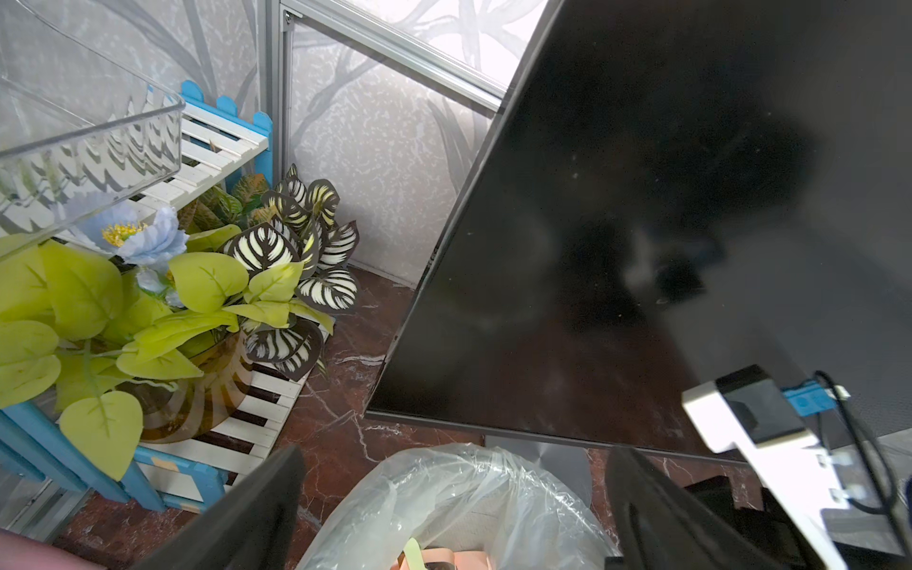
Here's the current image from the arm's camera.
How much farther forward along the approach axis is the plastic-lined bin @ (118,145) than the fingertips? No need to be exact.
Answer:
13 centimetres
In the wrist camera, up or down from the end effector centerline, how far is the plastic-lined bin @ (118,145)? No need to be exact.
Answer:
Up: 7 centimetres
which way to nudge the arm for the plastic-lined bin @ (118,145), left or right
Answer:
Left
